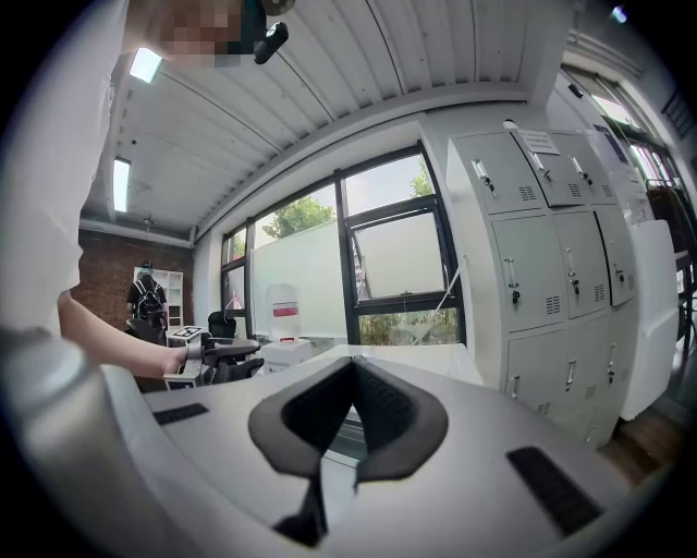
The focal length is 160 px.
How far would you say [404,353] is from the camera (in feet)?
1.477

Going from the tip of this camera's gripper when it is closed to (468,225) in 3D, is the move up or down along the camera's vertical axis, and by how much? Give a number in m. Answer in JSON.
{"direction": "up", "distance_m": 0.319}

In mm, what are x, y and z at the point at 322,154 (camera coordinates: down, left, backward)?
(-1312, 314, -1498)

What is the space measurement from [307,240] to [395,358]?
1.780 m

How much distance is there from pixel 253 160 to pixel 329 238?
4.946 feet

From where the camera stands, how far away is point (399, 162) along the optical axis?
1.529 meters

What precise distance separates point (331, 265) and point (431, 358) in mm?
1471

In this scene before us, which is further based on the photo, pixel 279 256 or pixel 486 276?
pixel 279 256

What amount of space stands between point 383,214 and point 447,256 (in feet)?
2.269

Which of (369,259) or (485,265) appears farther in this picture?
(369,259)

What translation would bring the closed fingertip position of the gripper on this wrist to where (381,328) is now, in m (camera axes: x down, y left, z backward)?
(0.432, -0.285, -1.400)

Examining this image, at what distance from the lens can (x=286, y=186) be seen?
189.8cm

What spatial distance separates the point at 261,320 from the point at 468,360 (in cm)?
250.0

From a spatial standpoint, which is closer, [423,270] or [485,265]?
[485,265]

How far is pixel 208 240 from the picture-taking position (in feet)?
8.574

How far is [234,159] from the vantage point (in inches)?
62.31

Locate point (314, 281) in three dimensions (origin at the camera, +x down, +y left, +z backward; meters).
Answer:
(0.048, 0.431, -1.824)

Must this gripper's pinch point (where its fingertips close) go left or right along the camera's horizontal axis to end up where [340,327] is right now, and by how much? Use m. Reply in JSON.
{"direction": "left", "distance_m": 0.116}

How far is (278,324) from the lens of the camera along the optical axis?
1.163 metres

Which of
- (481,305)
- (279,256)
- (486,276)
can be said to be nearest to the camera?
(486,276)

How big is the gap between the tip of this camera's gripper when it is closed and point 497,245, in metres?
0.692

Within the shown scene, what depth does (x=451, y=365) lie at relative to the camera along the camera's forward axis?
311 mm

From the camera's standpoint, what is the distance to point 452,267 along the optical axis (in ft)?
3.781

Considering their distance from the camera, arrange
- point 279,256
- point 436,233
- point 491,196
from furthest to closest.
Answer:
point 279,256, point 436,233, point 491,196

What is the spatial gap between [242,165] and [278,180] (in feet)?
2.055

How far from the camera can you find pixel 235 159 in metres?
1.590

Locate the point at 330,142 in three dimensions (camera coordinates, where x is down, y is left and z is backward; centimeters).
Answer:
(-141.3, 22.8, -142.8)
